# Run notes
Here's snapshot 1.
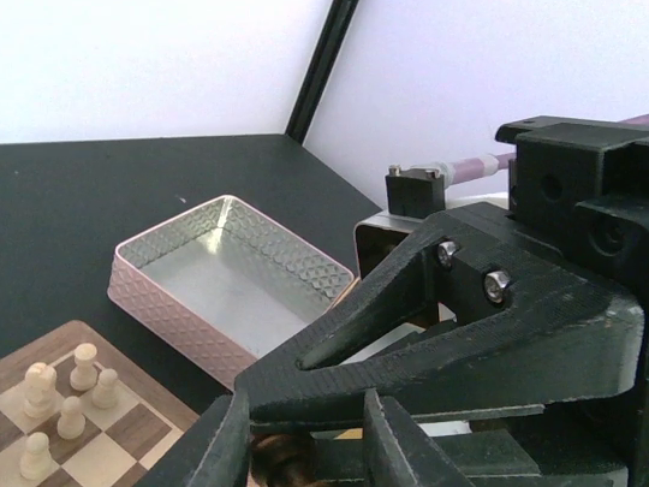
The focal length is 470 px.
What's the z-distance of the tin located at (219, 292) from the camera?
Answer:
It's roughly 45.8 centimeters from the lens.
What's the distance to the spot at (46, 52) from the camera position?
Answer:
52.9 centimeters, roughly.
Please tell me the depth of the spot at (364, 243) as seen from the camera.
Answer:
19.9 centimeters from the camera.
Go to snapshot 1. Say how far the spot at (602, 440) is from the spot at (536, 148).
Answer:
About 6.7 centimeters apart.
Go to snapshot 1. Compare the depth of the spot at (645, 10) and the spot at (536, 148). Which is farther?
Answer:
My answer is the spot at (645, 10).
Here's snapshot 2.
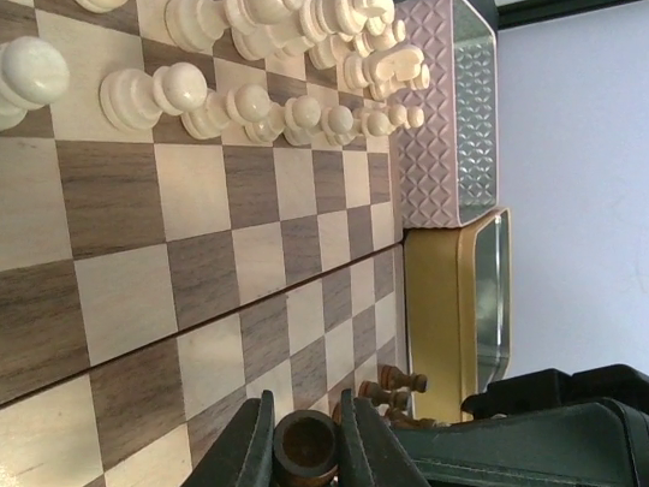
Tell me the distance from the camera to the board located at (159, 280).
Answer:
The board located at (159, 280) sits about 13.8 centimeters away.
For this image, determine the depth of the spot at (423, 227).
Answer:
Around 39.7 centimeters.
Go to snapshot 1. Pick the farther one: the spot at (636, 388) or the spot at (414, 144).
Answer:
That's the spot at (414, 144).
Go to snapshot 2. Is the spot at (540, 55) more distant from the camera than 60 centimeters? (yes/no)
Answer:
yes
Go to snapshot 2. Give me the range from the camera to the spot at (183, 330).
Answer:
It's 14.7 centimeters away.
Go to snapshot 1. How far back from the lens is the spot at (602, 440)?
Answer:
It's roughly 10.2 centimeters from the lens.
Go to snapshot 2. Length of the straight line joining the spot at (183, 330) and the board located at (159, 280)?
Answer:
About 1.9 centimeters apart.
